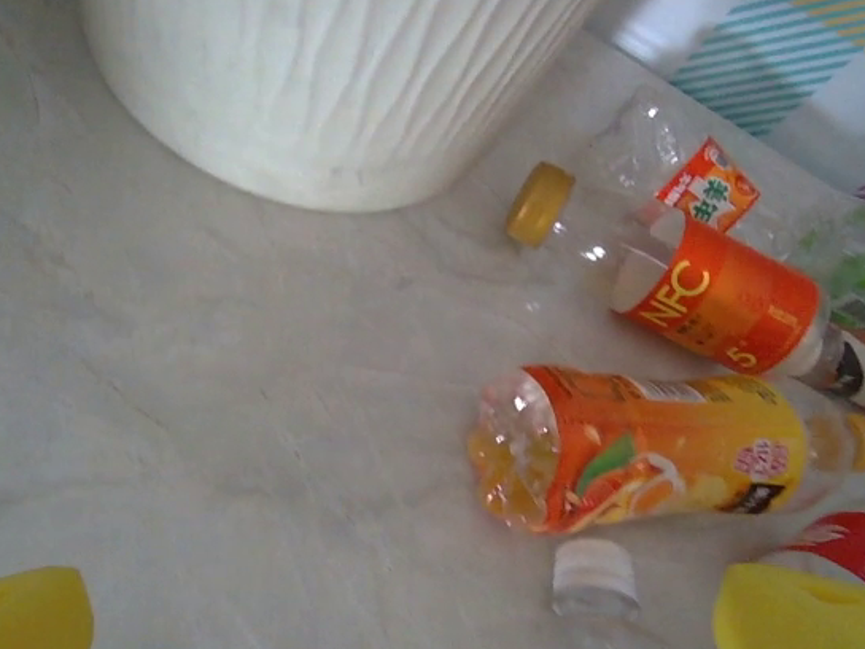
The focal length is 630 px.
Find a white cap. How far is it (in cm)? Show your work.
Pixel: (597, 576)
Opposite edges: (552, 578), (635, 578)
Apparent span = 635 - 552 = 83 px
Actual span ~ 3.1 cm
Depth = focal length * actual span / apparent span = 630 * 3.1 / 83 = 23.5 cm
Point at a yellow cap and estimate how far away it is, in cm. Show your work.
Pixel: (539, 202)
Opposite edges: (518, 243), (558, 167)
Apparent span = sqrt((558 - 518)**2 + (243 - 167)**2) = 86 px
Actual span ~ 4.0 cm
Depth = focal length * actual span / apparent span = 630 * 4.0 / 86 = 29.3 cm
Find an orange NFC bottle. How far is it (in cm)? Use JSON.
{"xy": [724, 298], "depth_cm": 29.2}
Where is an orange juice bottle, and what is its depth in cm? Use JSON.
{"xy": [644, 452], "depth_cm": 22.5}
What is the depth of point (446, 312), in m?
0.296
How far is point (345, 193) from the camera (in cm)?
28.1
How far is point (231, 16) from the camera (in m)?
0.195
